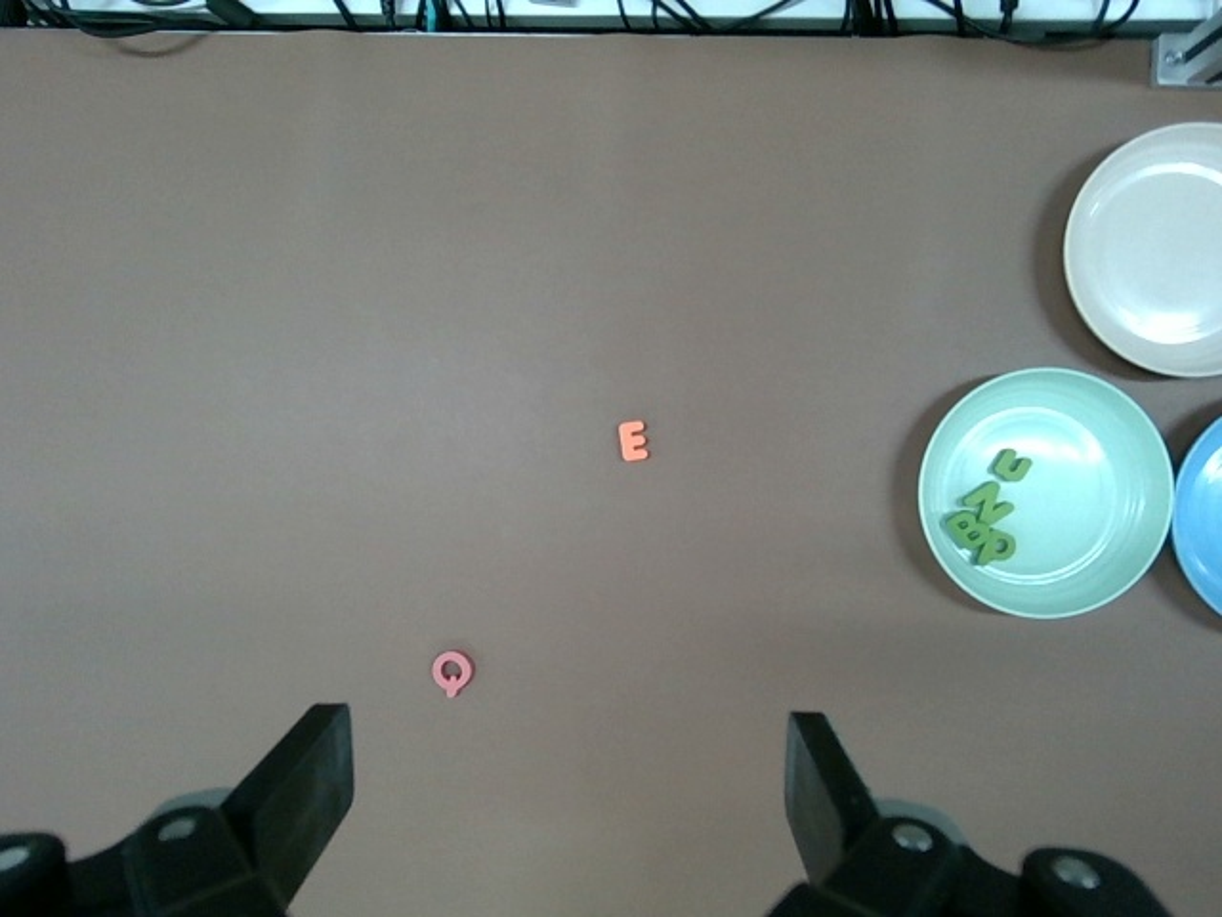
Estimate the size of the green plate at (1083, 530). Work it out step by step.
Actual size ≈ 19.4 cm
Edges: (919, 493), (1173, 493)
Apparent size = 1173 - 919 = 254 px
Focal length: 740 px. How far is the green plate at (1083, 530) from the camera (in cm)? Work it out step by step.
Distance = focal length * actual size / apparent size = 740 * 19.4 / 254 = 56.5 cm
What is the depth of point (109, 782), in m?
0.646
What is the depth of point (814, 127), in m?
0.613
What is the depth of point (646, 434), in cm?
62.1
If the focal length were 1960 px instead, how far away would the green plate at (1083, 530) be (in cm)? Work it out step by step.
Distance = focal length * actual size / apparent size = 1960 * 19.4 / 254 = 149.7 cm
